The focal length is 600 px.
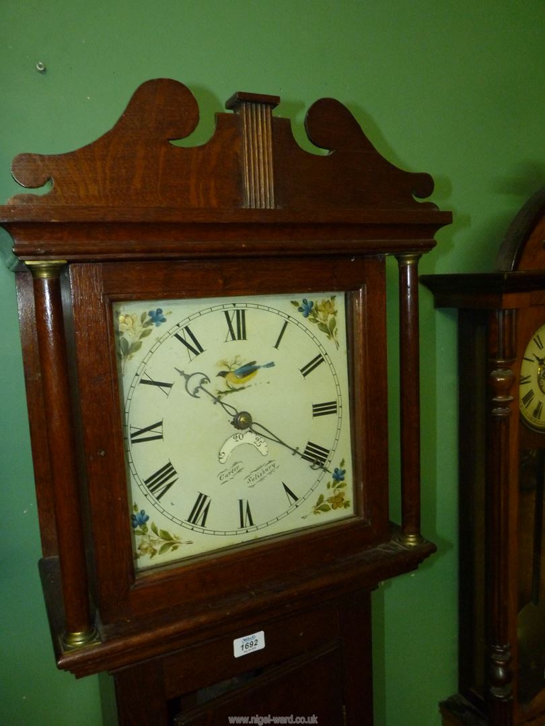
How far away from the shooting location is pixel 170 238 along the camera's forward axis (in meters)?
0.67

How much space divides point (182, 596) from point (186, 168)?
513 mm

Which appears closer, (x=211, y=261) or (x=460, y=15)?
(x=211, y=261)

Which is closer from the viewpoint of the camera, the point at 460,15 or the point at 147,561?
the point at 147,561

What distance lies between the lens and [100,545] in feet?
2.25

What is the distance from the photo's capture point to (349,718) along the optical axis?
0.90m

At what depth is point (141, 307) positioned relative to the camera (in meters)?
0.70

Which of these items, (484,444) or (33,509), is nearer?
(33,509)

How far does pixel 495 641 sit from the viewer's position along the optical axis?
1.07m

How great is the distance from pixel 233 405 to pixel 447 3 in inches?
34.9

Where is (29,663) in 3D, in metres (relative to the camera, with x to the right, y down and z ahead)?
(-0.36, 0.44, 0.88)

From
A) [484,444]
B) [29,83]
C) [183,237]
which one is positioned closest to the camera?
[183,237]

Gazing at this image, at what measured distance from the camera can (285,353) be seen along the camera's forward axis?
0.79 metres

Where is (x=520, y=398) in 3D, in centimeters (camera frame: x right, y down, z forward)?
(44, 6, 106)

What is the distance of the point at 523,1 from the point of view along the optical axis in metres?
1.19

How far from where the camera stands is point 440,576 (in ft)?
3.98

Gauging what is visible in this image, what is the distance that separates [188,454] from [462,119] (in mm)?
843

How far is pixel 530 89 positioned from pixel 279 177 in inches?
29.9

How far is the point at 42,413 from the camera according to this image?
835mm

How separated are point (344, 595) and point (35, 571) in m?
0.45

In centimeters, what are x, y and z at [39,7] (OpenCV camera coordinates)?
(-31, -47, 79)

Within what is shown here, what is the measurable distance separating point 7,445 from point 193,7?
70cm

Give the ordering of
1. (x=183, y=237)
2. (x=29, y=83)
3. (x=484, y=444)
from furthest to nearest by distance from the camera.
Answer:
(x=484, y=444)
(x=29, y=83)
(x=183, y=237)
